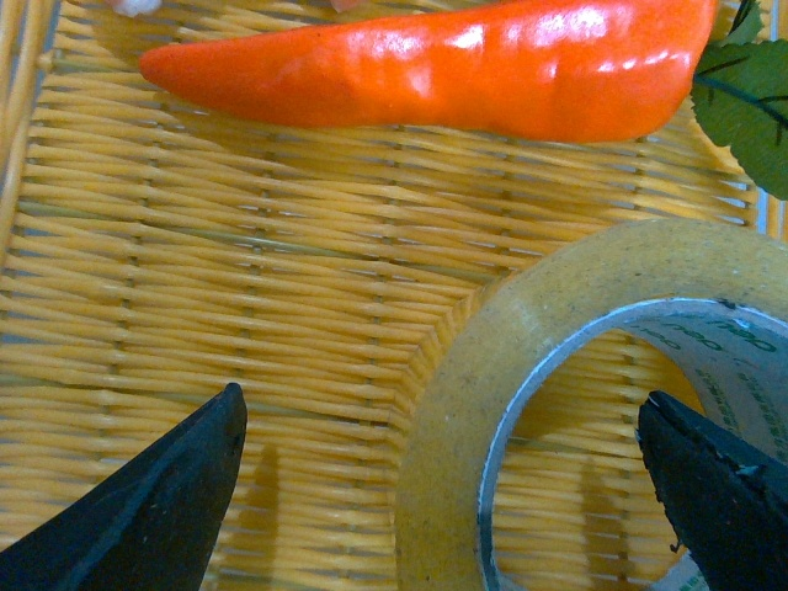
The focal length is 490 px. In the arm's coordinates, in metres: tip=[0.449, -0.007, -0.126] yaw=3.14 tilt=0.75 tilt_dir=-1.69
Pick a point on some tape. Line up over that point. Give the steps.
Tape: at (698, 288)
Where the gripper would land: (436, 405)
Offset right in the image ≈ 0.044 m
Offset up in the image ≈ 0.021 m
Image right, in the arm's axes = (cos(yaw), sin(yaw)) = (cos(3.14), sin(3.14)) = (-1.000, 0.002)
Image up, in the arm's axes = (-sin(yaw), cos(yaw)) = (-0.002, -1.000)
Move = offset right * image right + offset up * image up = 0.044 * (-1.000, 0.002) + 0.021 * (-0.002, -1.000) = (-0.044, -0.021) m
New position = tip + move = (0.449, -0.007) + (-0.044, -0.021) = (0.405, -0.028) m
Length of the move = sqrt((-0.044)^2 + (-0.021)^2) = 0.049 m
Lined up already (within 0.02 m)? 0.049 >= 0.02, so no
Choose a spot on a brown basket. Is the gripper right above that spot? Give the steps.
Brown basket: at (192, 251)
Where the gripper would land: (436, 405)
Offset right in the image ≈ -0.061 m
Offset up in the image ≈ 0.040 m
Image right, in the arm's axes = (cos(yaw), sin(yaw)) = (cos(3.14), sin(3.14)) = (-1.000, 0.002)
Image up, in the arm's axes = (-sin(yaw), cos(yaw)) = (-0.002, -1.000)
Move = offset right * image right + offset up * image up = -0.061 * (-1.000, 0.002) + 0.040 * (-0.002, -1.000) = (0.061, -0.040) m
New position = tip + move = (0.449, -0.007) + (0.061, -0.040) = (0.510, -0.047) m
Length of the move = sqrt(0.061^2 + (-0.040)^2) = 0.073 m
Lined up (within 0.02 m)? 0.073 >= 0.02, so no
